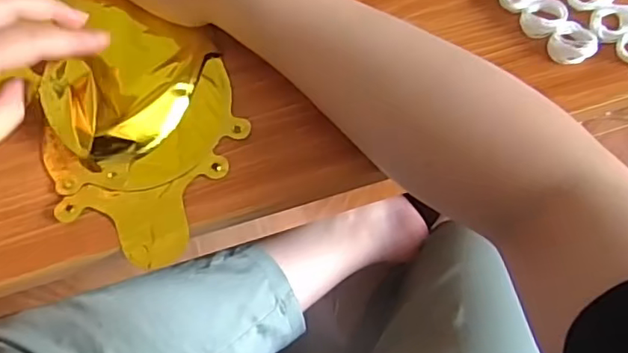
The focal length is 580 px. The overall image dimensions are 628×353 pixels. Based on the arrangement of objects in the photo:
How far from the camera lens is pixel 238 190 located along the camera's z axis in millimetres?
360

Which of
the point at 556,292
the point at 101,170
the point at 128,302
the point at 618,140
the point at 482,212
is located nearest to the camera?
the point at 556,292

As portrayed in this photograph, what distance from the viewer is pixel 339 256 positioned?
0.623m

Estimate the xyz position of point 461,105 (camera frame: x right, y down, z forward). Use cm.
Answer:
(8.0, -3.9, 31.1)

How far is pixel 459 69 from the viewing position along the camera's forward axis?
31.1 centimetres

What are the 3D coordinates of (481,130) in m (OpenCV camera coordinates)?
(0.088, -0.025, 0.304)

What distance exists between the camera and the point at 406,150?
337mm

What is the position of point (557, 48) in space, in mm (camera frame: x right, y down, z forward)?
(165, -88, 385)

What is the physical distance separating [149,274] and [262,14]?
29.0cm

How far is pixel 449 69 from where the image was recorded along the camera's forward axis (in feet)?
1.029

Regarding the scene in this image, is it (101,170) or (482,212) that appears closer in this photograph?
(482,212)

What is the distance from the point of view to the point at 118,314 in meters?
0.512

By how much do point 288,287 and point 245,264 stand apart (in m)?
0.050

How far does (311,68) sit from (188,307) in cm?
27.0

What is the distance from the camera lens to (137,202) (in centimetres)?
35.6

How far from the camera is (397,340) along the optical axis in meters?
0.585

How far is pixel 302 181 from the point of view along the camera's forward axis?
1.179 feet

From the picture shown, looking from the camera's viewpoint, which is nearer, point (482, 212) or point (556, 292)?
point (556, 292)

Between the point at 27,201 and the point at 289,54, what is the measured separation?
7.35 inches

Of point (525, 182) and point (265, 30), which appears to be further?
point (265, 30)

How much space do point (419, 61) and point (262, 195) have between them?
12.5 centimetres

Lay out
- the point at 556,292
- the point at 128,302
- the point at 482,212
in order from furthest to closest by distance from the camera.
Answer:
the point at 128,302 > the point at 482,212 > the point at 556,292

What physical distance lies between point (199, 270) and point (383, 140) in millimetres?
277
